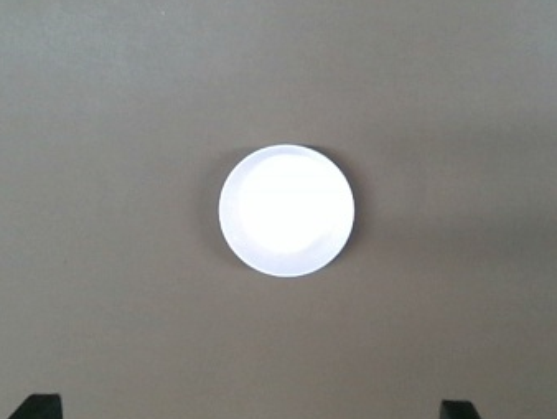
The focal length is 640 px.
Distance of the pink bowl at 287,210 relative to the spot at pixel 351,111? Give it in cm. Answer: 10.9 centimeters
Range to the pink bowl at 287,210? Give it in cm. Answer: 59.7 centimeters
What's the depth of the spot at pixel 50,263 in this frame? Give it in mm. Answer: 628 millimeters
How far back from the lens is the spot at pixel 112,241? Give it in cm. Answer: 62.2 centimeters
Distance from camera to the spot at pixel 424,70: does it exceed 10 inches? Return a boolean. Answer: true
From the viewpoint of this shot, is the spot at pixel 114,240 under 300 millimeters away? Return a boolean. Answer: false
